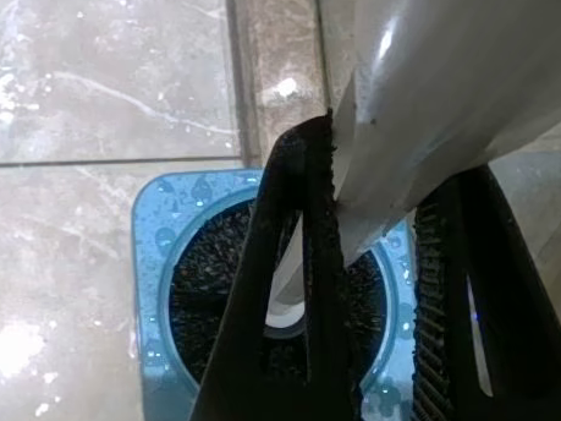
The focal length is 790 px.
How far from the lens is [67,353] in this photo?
0.43 metres

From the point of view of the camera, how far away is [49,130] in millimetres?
447

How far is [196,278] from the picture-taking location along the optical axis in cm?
27.5

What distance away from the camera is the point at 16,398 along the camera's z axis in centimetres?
42.3

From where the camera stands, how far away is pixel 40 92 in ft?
1.48

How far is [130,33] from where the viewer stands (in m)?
0.47

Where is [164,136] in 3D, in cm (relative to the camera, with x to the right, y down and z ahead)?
(-6.8, -4.4, 45.9)

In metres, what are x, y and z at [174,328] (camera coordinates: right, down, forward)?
(-0.036, 0.040, 0.272)

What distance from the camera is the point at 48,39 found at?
1.495 ft

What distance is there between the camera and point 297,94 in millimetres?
435

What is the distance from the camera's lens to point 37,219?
1.438 ft

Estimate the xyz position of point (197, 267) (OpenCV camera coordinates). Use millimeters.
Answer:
(-29, 19, 276)
